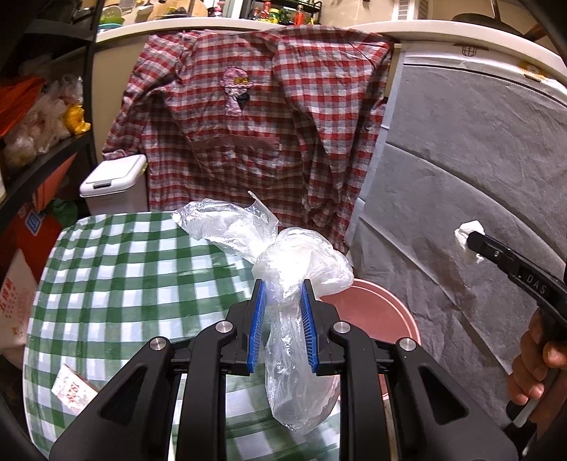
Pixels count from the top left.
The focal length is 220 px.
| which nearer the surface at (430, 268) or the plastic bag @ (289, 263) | The plastic bag @ (289, 263). |
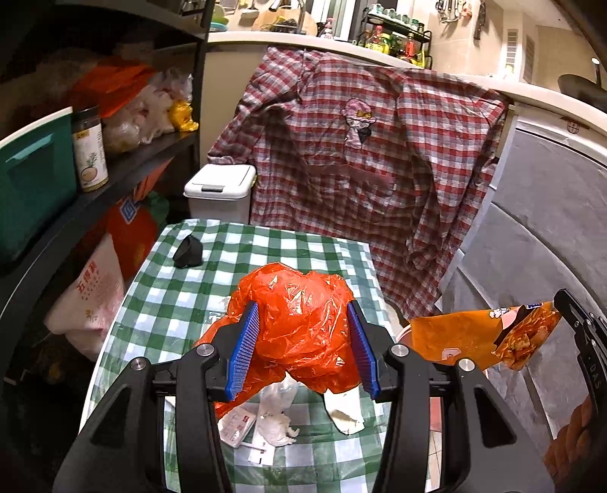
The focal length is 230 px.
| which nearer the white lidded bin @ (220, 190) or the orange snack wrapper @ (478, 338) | The orange snack wrapper. |
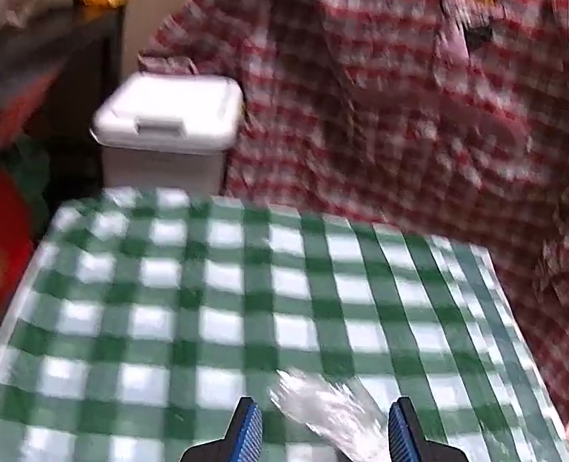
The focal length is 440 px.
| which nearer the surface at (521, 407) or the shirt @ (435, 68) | The surface at (521, 407). |
